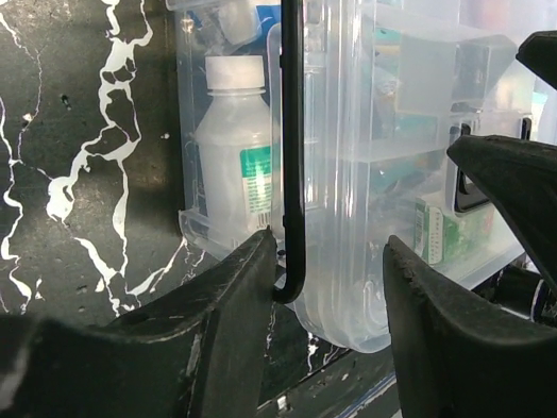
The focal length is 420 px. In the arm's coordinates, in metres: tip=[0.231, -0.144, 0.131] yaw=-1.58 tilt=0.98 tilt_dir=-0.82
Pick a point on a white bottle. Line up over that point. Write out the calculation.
White bottle: at (235, 129)
Where the gripper would land: (327, 238)
Offset right in the image ≈ 0.017 m (measured parallel to the ground, though from here the point appears left of the landing spot)
Offset up in the image ≈ 0.030 m
Image right, in the arm's axes = (cos(yaw), sin(yaw)) = (cos(-1.58), sin(-1.58)) = (-0.009, -1.000)
Image up, in the arm's axes = (-sin(yaw), cos(yaw)) = (1.000, -0.009)
Move = offset right * image right + offset up * image up = 0.017 * (-0.009, -1.000) + 0.030 * (1.000, -0.009) = (0.030, -0.017) m
Goal = tip + move = (0.231, -0.144) + (0.030, -0.017) = (0.261, -0.161) m
Length of the move = sqrt(0.030^2 + (-0.017)^2) = 0.034 m
Lined up before the move (within 0.02 m)? 0.034 >= 0.02, so no
